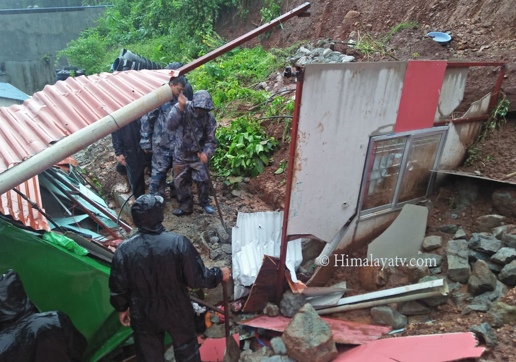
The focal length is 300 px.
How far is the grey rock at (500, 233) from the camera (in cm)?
347.5
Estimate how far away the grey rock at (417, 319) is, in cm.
312.9
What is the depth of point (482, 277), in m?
3.014
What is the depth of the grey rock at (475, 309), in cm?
285.9
